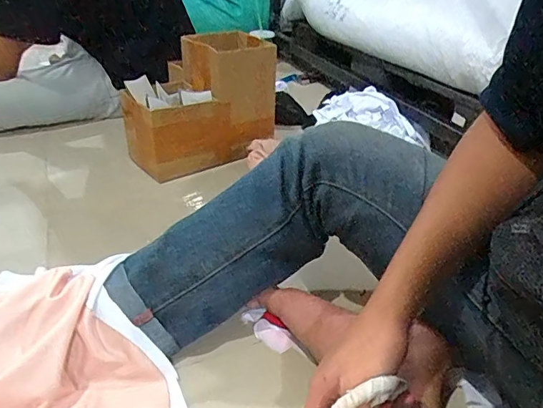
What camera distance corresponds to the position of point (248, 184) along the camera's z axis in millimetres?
606

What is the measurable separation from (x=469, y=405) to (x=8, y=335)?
52.4cm

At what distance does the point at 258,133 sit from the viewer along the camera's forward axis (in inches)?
44.43

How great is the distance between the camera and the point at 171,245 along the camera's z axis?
569 mm

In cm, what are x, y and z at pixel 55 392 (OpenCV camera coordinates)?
(-23.6, 20.6, 51.7)

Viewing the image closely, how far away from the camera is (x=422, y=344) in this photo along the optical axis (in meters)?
0.49

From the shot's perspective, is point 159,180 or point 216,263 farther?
point 159,180

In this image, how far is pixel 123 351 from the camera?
548mm

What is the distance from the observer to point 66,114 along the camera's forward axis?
52.06 inches

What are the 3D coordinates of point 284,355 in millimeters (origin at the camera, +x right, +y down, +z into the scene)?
(17, 192, 587)

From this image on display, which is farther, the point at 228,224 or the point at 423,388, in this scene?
the point at 228,224

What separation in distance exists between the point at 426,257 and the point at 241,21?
178.3cm

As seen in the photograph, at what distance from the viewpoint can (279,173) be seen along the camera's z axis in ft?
1.96

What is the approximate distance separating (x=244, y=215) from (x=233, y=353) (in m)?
0.18

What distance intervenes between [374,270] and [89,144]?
36.78 inches

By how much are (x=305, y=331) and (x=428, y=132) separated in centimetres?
79.0

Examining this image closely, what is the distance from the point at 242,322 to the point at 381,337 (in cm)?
29.1

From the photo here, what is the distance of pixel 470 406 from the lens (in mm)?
518

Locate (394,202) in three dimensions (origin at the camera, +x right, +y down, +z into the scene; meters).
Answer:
(0.145, -0.001, 0.536)

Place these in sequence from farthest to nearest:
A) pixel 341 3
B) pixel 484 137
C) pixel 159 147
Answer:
pixel 341 3
pixel 159 147
pixel 484 137

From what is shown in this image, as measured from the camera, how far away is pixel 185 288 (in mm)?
552

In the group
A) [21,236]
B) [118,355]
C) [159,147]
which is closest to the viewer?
[118,355]

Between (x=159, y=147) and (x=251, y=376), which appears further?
(x=159, y=147)
